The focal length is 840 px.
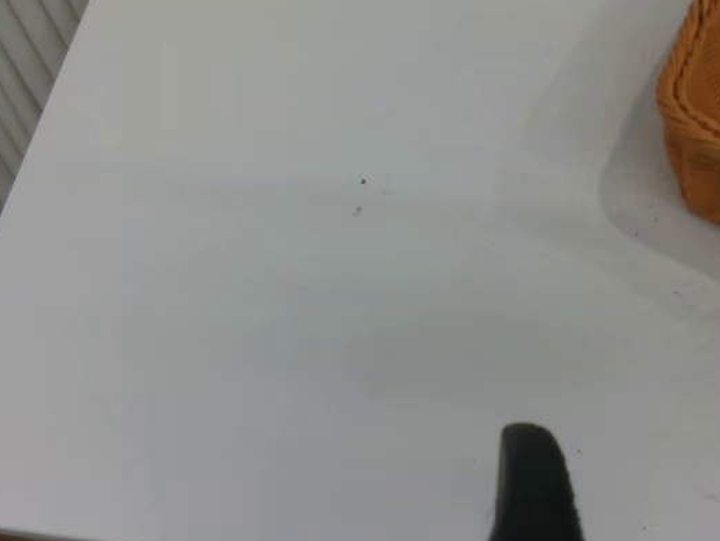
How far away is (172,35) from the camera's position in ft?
1.88

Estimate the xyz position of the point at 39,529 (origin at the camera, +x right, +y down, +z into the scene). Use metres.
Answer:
(-0.157, 0.127, 0.420)

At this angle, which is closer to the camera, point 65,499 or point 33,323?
point 65,499

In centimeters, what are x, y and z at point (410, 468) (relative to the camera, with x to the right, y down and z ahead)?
(2.6, 10.0, 42.1)

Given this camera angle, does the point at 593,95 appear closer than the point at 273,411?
No

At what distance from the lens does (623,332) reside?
0.45 metres

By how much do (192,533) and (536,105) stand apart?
12.87 inches

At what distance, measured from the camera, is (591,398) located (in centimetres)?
43.4

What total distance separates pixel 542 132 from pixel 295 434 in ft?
0.80

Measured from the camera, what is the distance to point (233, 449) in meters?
0.43

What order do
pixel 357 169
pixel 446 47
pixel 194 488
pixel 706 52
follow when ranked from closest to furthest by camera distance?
pixel 194 488 < pixel 706 52 < pixel 357 169 < pixel 446 47

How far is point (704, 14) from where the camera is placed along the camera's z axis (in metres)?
0.45

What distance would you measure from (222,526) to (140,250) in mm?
169

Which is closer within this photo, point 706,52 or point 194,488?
point 194,488

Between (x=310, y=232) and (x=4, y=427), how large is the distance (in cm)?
19.2

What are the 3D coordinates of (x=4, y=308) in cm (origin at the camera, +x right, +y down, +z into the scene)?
(-19.7, 2.1, 48.0)

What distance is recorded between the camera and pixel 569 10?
572 millimetres

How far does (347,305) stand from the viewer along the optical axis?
0.47m

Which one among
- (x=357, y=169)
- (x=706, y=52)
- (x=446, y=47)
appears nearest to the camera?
(x=706, y=52)

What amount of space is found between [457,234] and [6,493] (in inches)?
10.84

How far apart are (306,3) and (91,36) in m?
0.14

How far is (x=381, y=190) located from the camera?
1.663 feet

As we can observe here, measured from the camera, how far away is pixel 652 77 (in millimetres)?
541
